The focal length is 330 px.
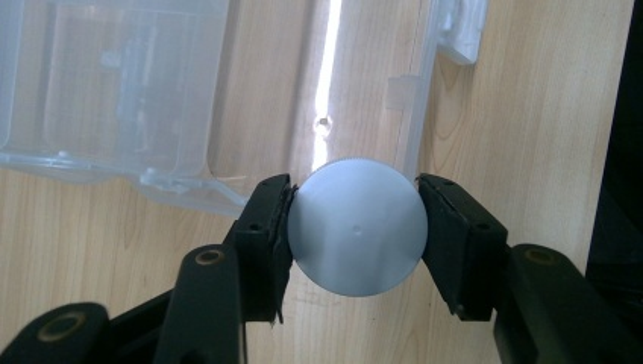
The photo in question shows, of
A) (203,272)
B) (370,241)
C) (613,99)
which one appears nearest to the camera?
(203,272)

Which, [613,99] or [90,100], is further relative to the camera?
[90,100]

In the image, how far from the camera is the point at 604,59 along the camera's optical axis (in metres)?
0.259

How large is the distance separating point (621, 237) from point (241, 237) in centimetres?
44.8

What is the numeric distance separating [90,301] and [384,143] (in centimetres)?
33.9

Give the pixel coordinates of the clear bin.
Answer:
(143, 97)

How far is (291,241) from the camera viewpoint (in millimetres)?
92

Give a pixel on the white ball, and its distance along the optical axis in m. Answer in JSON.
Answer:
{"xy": [357, 225], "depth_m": 0.089}

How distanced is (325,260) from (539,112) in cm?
26.2

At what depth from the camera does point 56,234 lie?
0.344 meters

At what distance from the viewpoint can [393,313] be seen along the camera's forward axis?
0.956 ft

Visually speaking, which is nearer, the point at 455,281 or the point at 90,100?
the point at 455,281

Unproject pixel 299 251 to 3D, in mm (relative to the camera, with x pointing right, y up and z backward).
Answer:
(-6, -19, -92)

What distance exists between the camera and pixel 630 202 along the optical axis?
0.333 metres

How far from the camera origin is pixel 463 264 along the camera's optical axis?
75 mm

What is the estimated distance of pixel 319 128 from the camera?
0.974ft

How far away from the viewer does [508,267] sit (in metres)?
0.069

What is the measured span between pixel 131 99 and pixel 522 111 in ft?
1.181

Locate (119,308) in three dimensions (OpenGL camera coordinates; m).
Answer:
(-0.208, -0.129, -0.335)
